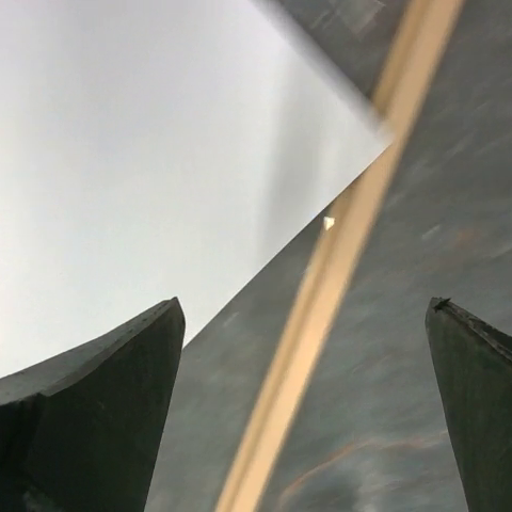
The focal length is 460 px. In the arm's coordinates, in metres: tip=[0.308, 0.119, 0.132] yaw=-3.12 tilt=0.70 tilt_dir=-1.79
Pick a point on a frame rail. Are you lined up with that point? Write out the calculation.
Frame rail: pixel (334, 283)
Spot straight below the gripper: (265, 241)
Error right in the picture ≈ 0.041 m
Error up in the picture ≈ -0.027 m
Picture right, in the arm's axes = (cos(yaw), sin(yaw)) = (cos(-3.12), sin(-3.12)) = (-1.000, -0.022)
Picture up, in the arm's axes = (-sin(yaw), cos(yaw)) = (0.022, -1.000)
Move = error right * picture right + error up * picture up = 0.041 * (-1.000, -0.022) + (-0.027) * (0.022, -1.000) = (-0.042, 0.026) m
Target = tip + move = (0.308, 0.119) + (-0.042, 0.026) = (0.266, 0.145) m
Distance to move = sqrt((-0.042)^2 + 0.026^2) = 0.049 m
Lined up (within 0.02 m)? 0.049 >= 0.02, so no
